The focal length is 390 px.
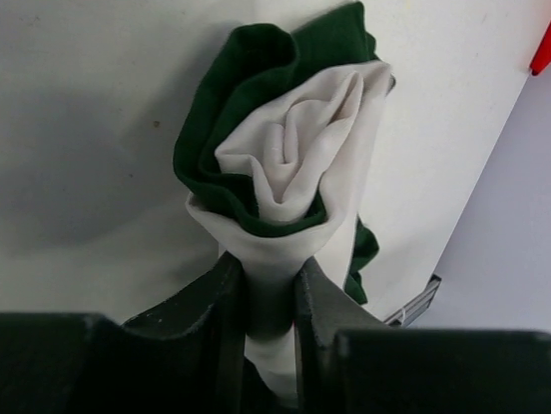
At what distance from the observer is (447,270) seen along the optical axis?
29.84 inches

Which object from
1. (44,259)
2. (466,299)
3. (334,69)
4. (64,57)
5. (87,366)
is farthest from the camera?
(466,299)

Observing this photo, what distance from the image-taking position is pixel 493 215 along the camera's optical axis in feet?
2.255

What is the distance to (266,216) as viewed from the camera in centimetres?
12.7

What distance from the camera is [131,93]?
14.2cm

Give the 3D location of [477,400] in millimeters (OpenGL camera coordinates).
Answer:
(16, -15, -30)

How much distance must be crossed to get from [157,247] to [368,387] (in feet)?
0.549

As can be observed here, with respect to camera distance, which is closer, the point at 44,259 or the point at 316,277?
the point at 316,277

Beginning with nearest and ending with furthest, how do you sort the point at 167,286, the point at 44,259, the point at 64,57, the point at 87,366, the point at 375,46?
the point at 87,366 → the point at 64,57 → the point at 44,259 → the point at 167,286 → the point at 375,46

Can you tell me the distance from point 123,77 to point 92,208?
5.1cm

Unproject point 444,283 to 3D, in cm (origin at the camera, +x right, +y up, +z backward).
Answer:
(33.8, -15.2, -76.6)

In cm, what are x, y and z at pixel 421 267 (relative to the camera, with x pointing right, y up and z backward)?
(22.9, -9.5, -60.4)

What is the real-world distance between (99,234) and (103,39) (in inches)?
2.93

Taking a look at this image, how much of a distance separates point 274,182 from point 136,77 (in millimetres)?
62

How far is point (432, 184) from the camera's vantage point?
45.5 cm

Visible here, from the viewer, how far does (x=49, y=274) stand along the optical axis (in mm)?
152

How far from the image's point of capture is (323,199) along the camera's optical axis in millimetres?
136

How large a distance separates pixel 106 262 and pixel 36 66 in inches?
3.27

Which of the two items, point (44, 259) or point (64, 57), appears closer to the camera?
point (64, 57)

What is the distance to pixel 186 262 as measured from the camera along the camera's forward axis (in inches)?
8.06

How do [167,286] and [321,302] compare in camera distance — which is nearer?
[321,302]

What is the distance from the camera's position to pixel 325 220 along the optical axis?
132 millimetres

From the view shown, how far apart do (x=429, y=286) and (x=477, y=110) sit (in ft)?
1.282
